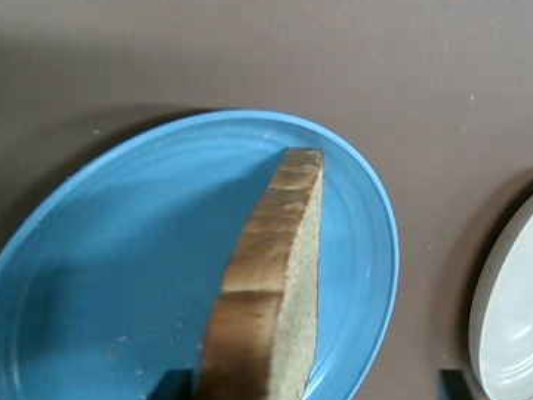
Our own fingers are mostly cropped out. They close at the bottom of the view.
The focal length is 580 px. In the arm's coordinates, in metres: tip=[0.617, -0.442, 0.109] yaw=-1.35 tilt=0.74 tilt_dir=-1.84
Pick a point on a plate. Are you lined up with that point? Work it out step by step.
Plate: pixel (67, 302)
Spot straight below the gripper: (285, 363)
Offset right in the picture ~ -0.042 m
Offset up in the picture ~ -0.009 m, ignoring height (the point only appears above the landing spot because of the viewpoint)
Picture right, in the arm's axes = (cos(yaw), sin(yaw)) = (cos(-1.35), sin(-1.35)) = (0.219, -0.976)
Picture up, in the arm's axes = (-sin(yaw), cos(yaw)) = (0.976, 0.219)
Move = offset right * picture right + offset up * picture up = -0.042 * (0.219, -0.976) + (-0.009) * (0.976, 0.219) = (-0.018, 0.039) m
New position = tip + move = (0.617, -0.442) + (-0.018, 0.039) = (0.599, -0.403) m
Distance to move = sqrt((-0.018)**2 + 0.039**2) = 0.043 m
Lined up (within 0.02 m)? 0.043 >= 0.02, so no
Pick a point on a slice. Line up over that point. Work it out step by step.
Slice: pixel (264, 341)
Spot straight below the gripper: (285, 363)
Offset right in the picture ~ -0.017 m
Offset up in the picture ~ 0.029 m
Picture right, in the arm's axes = (cos(yaw), sin(yaw)) = (cos(-1.35), sin(-1.35)) = (0.219, -0.976)
Picture up, in the arm's axes = (-sin(yaw), cos(yaw)) = (0.976, 0.219)
Move = offset right * picture right + offset up * picture up = -0.017 * (0.219, -0.976) + 0.029 * (0.976, 0.219) = (0.025, 0.023) m
New position = tip + move = (0.617, -0.442) + (0.025, 0.023) = (0.642, -0.419) m
Distance to move = sqrt(0.025**2 + 0.023**2) = 0.034 m
Lined up before the move (within 0.02 m)? 0.034 >= 0.02, so no
